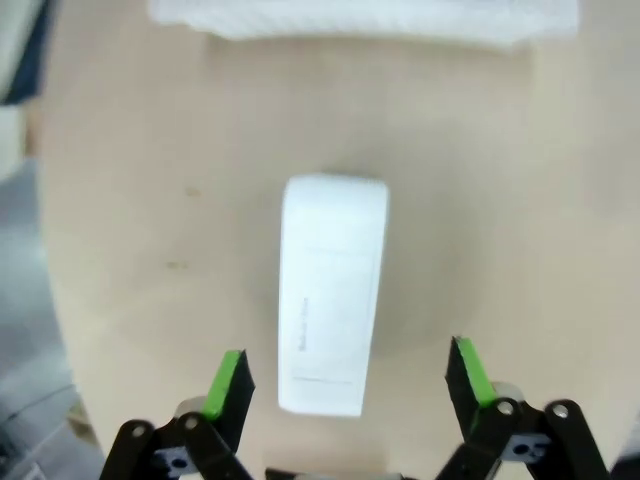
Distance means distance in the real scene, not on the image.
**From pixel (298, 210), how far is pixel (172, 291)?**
0.157 metres

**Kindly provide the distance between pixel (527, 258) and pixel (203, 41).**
0.270 metres

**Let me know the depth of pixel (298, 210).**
0.165 metres

